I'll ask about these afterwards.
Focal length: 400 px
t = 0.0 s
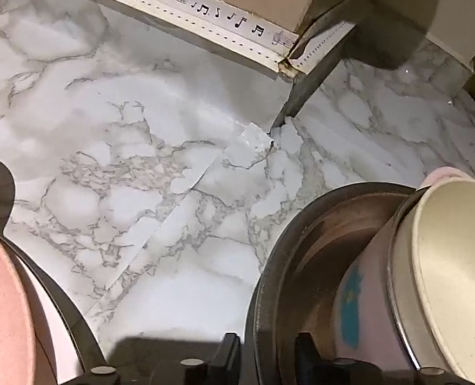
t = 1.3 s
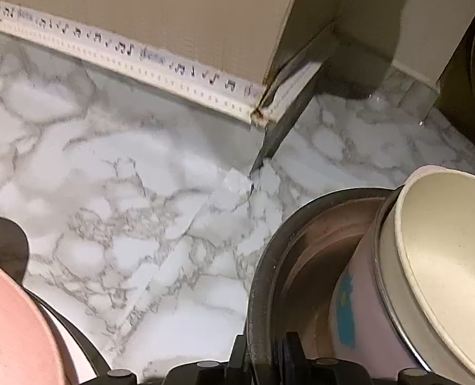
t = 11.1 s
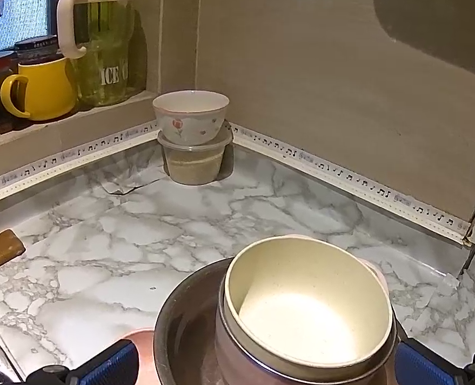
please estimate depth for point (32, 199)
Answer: ~51.3 cm
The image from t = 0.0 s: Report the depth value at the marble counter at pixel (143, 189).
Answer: ~23.2 cm
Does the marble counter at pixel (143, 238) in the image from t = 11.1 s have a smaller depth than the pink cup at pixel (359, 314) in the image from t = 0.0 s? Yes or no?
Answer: no
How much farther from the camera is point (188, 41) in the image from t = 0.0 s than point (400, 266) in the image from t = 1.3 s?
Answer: 14.9 cm
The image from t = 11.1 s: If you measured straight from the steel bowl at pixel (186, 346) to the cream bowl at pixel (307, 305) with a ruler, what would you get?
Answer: ~9.7 cm
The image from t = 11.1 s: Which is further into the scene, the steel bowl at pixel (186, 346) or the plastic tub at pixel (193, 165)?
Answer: the plastic tub
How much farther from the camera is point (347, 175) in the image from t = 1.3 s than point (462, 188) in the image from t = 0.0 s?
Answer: 20.0 cm
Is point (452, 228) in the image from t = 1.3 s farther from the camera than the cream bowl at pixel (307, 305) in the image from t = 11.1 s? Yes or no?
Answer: no
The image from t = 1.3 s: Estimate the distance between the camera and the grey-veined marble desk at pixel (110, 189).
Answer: ~28.6 cm
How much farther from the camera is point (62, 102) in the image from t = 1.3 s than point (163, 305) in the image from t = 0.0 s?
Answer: 15.2 cm
